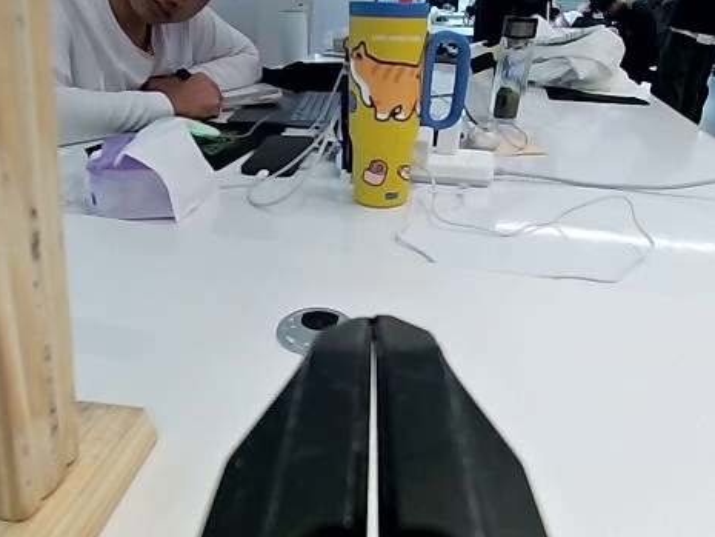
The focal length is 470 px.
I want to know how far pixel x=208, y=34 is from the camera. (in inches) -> 47.3 inches
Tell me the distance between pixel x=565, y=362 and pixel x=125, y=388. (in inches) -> 11.6 inches
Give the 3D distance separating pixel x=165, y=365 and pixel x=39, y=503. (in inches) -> 5.0 inches
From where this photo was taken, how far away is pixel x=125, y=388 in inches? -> 11.4 inches
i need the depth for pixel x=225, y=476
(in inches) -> 2.4 inches
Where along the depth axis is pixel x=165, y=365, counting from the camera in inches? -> 12.3 inches
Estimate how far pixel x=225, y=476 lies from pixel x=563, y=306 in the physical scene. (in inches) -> 15.0 inches
